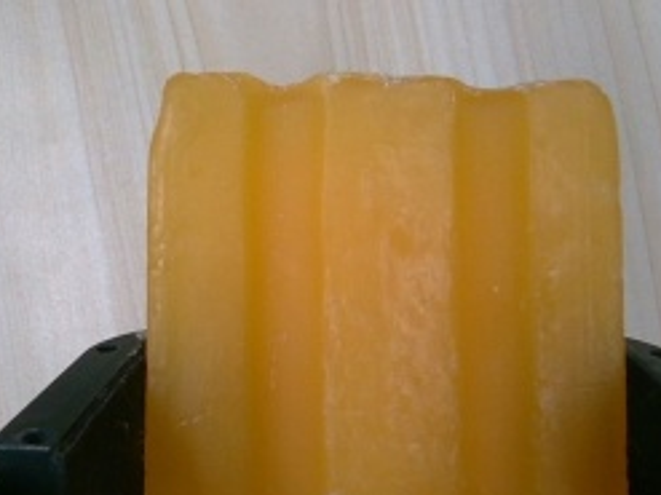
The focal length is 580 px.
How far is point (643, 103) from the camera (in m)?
0.174
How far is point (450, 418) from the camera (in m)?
0.076
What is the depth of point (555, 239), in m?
0.076
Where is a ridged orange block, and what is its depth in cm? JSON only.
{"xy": [389, 485], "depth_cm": 7.5}
